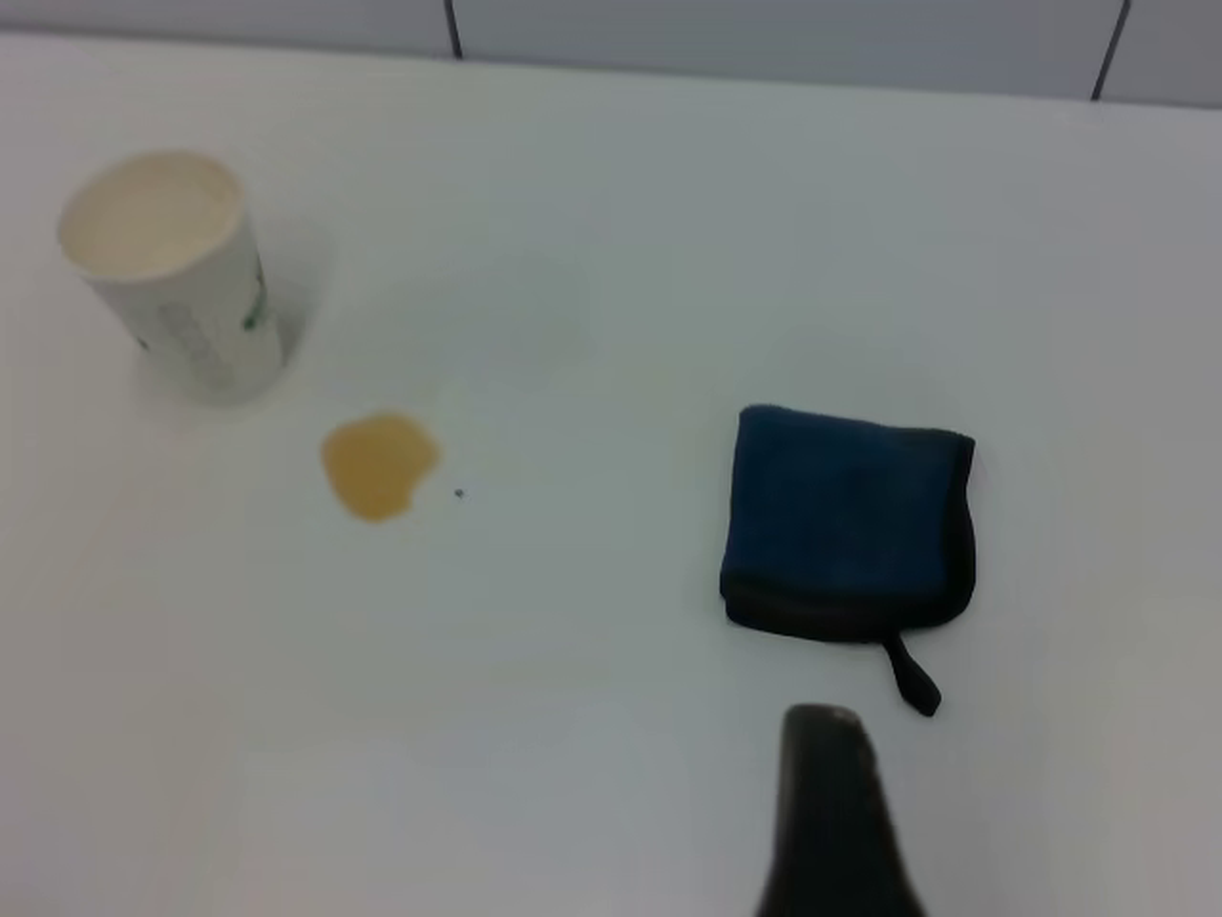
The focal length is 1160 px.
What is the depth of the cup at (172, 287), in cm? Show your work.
Actual span ≈ 7.6 cm
Endpoints: (127, 327), (250, 221)
Span in the image = √((250 − 127)² + (327 − 221)²) = 162 px
Depth = focal length × actual span ÷ span in the image = 1160 × 7.6 ÷ 162 = 54.4 cm
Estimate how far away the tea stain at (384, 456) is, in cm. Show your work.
Actual span ≈ 5.6 cm
Endpoints: (340, 501), (415, 425)
Span in the image = √((415 − 340)² + (501 − 425)²) = 107 px
Depth = focal length × actual span ÷ span in the image = 1160 × 5.6 ÷ 107 = 60.7 cm
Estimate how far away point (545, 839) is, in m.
0.48
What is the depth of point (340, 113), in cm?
75.1
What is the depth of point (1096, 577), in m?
0.54
